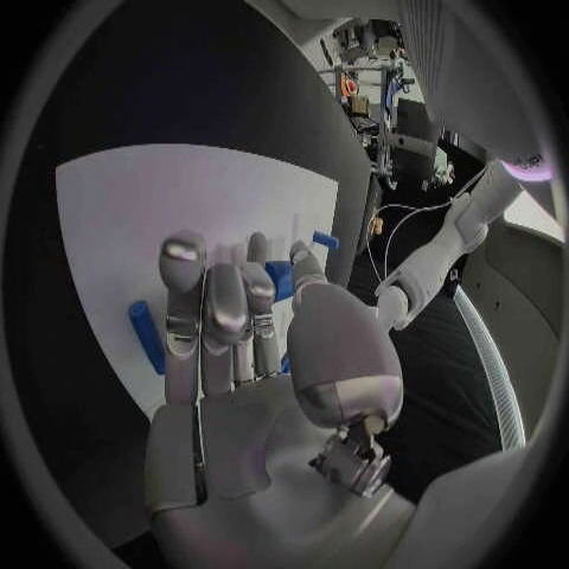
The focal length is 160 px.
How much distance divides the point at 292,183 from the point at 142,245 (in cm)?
17.1

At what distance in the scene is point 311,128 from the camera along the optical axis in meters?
0.185

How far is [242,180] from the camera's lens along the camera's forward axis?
5.19 inches

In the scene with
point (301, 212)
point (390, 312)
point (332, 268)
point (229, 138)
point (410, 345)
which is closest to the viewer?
point (229, 138)

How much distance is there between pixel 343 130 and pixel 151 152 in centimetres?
35.1

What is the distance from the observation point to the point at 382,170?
3.073ft

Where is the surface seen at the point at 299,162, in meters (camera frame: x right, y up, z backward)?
(0.026, 0.128, -0.188)

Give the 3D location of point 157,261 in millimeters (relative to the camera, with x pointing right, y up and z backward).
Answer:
(-89, 13, -95)

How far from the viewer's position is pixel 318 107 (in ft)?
0.595

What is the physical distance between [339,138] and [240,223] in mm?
274

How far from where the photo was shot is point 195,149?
0.297ft

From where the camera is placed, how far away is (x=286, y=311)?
0.272 m

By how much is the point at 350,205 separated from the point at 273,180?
359 mm

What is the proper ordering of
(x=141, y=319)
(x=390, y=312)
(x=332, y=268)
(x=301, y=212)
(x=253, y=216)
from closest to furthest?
(x=141, y=319), (x=253, y=216), (x=301, y=212), (x=390, y=312), (x=332, y=268)

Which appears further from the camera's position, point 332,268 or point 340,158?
point 332,268

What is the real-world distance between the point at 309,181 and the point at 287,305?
162 mm

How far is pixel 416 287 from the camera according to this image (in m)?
0.302

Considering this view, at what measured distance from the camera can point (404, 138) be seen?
2.367 ft

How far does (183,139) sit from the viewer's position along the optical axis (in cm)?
8.1

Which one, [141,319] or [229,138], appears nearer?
[141,319]

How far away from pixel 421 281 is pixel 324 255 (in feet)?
0.814

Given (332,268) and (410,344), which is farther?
(410,344)

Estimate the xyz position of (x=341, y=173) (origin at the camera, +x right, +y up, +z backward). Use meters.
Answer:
(0.141, 0.201, -0.317)
